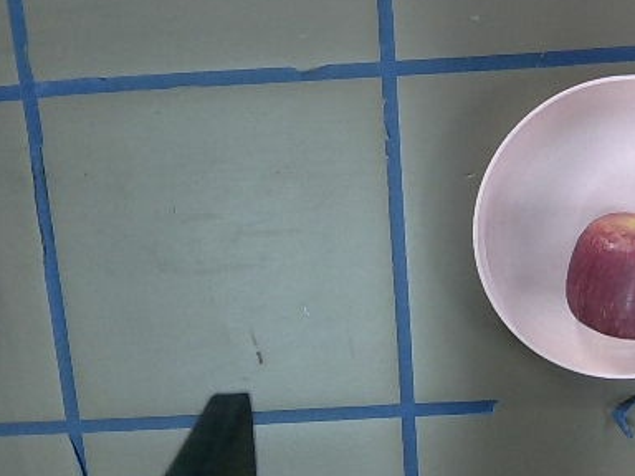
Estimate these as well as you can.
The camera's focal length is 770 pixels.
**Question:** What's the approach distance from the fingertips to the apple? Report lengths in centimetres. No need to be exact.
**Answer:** 29cm

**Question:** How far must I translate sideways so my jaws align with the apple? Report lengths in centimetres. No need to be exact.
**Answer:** 10cm to the right

